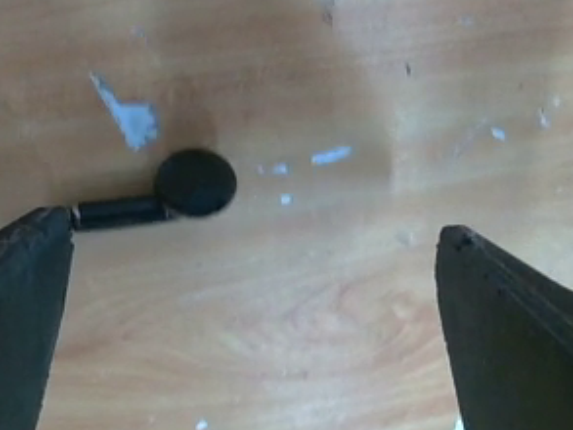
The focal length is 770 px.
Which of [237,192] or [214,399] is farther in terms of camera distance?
[214,399]

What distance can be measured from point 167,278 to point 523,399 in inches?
3.33

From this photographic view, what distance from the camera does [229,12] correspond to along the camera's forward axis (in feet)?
0.45

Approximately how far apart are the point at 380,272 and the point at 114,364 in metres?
0.06

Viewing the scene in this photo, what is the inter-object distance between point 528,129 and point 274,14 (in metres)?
0.07

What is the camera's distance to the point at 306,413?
201mm

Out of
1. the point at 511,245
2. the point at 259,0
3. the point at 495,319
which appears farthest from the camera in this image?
the point at 511,245

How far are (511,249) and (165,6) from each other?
10.4 cm

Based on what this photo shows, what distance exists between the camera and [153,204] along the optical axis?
15.3cm

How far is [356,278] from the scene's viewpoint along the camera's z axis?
0.18 metres

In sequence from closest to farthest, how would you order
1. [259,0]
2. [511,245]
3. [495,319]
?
1. [495,319]
2. [259,0]
3. [511,245]

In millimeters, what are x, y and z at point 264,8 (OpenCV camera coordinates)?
(-4, -38, 137)

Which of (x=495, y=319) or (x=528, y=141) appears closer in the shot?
(x=495, y=319)

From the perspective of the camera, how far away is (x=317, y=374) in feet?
0.64

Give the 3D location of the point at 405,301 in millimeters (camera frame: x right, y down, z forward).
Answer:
(28, 21, 188)

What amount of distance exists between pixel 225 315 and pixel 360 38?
70mm

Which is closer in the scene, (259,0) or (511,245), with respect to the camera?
(259,0)

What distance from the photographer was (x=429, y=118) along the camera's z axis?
0.16 m

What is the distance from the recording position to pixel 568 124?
0.17 m

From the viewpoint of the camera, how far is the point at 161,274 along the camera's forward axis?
165 mm

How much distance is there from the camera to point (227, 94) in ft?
0.48

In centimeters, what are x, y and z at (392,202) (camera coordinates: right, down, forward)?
(2.3, -0.3, 17.0)

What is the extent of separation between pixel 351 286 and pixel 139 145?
63 millimetres
